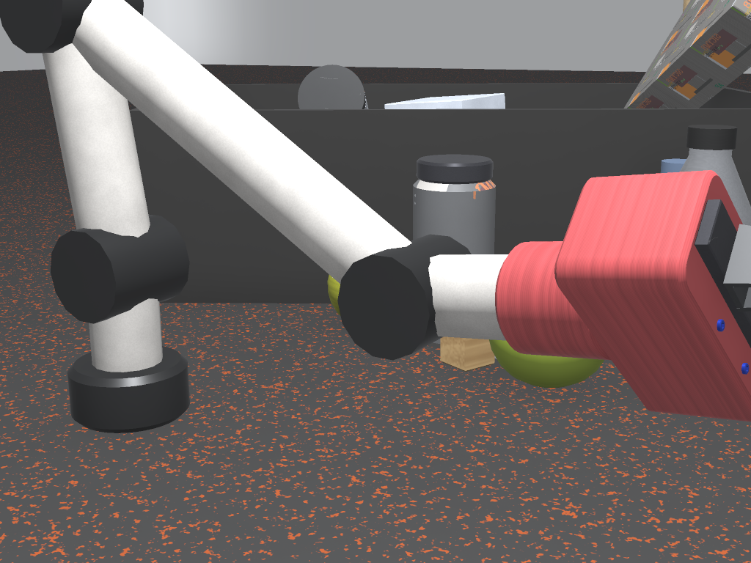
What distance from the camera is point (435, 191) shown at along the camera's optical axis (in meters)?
0.715

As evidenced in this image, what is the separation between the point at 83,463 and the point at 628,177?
339mm

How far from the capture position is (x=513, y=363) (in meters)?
0.645

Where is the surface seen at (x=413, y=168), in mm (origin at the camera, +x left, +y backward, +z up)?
(-32, -841, 96)

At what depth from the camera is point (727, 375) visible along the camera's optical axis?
415 mm

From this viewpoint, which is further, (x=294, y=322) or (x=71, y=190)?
(x=294, y=322)

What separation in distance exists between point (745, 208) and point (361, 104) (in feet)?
1.290

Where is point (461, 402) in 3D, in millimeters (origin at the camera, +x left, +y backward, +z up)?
(-56, -641, -79)

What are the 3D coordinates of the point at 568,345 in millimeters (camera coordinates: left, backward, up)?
(-89, -452, -30)

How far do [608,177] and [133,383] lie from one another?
31.4 cm

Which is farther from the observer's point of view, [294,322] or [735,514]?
[294,322]

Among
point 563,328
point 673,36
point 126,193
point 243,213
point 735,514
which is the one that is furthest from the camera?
point 673,36

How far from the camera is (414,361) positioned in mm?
720

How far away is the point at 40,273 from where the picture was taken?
0.985 metres

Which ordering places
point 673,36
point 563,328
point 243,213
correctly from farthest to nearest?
point 673,36
point 243,213
point 563,328

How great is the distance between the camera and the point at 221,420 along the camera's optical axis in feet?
2.016

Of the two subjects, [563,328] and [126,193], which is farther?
[126,193]

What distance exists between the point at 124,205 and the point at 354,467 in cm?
20.5

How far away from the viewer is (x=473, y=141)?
2.735 feet

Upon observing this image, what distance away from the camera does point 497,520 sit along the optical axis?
48.9 centimetres

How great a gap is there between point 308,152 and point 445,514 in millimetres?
425

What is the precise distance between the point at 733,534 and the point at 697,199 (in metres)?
0.184

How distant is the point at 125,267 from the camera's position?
1.873 ft
